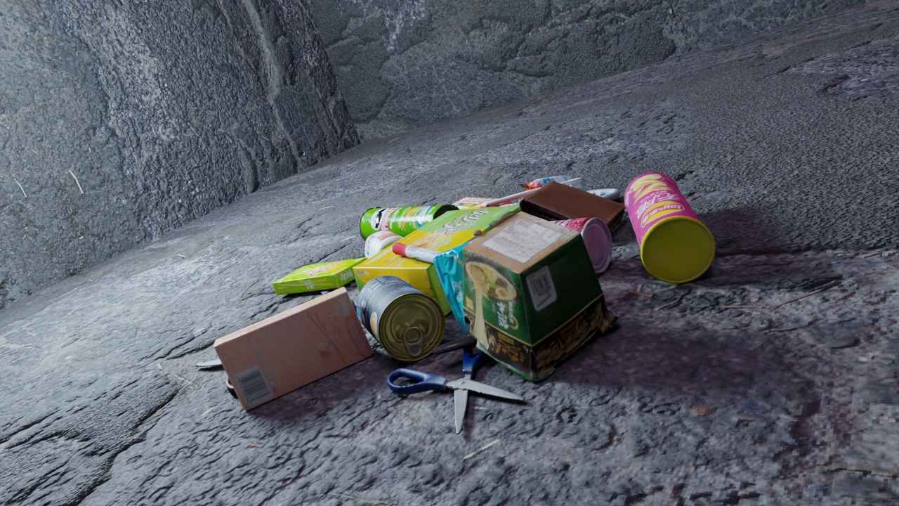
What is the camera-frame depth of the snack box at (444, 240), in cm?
89.0
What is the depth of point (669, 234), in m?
0.703
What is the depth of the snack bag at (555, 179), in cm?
107.5
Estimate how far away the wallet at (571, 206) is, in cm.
88.3
